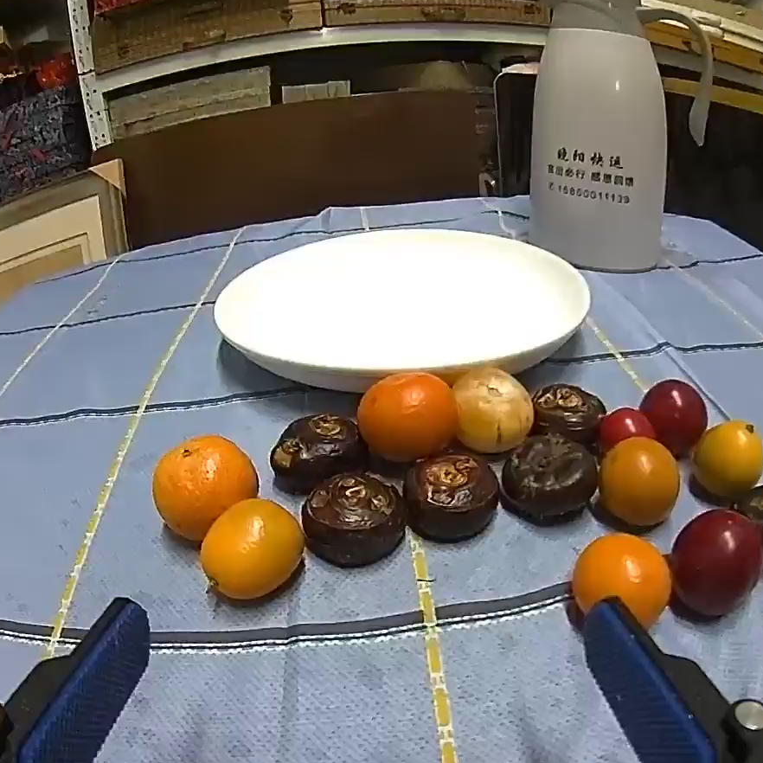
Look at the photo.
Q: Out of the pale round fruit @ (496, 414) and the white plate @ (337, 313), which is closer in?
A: the pale round fruit
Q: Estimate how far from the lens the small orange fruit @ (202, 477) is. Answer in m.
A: 0.210 m
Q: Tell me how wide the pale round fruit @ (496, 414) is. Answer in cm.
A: 3.6 cm
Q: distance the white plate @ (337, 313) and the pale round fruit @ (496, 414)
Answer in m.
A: 0.191 m
